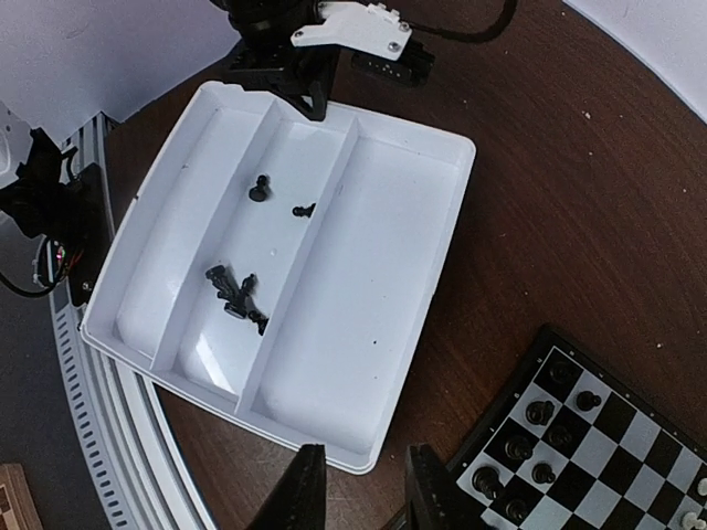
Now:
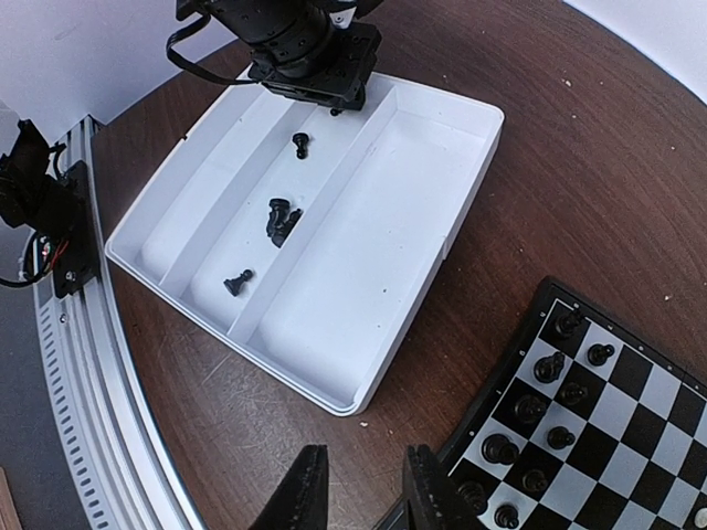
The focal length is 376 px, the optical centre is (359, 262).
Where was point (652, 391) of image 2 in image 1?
[632, 435]
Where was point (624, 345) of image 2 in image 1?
[612, 392]
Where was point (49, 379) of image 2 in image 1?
[67, 384]
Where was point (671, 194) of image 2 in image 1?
[676, 240]
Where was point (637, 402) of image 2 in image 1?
[618, 445]
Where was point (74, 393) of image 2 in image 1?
[93, 400]
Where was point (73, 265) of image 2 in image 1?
[89, 275]
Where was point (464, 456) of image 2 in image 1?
[457, 483]
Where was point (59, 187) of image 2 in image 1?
[71, 194]
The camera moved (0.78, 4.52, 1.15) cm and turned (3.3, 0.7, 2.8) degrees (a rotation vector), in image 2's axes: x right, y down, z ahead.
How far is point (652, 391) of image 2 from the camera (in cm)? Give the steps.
Same point in image 1: (632, 435)
Lens distortion: too large to triangulate
Depth ~ 20.1 cm
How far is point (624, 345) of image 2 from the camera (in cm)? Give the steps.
Same point in image 1: (612, 392)
Lens distortion: too large to triangulate
Depth ~ 21.9 cm
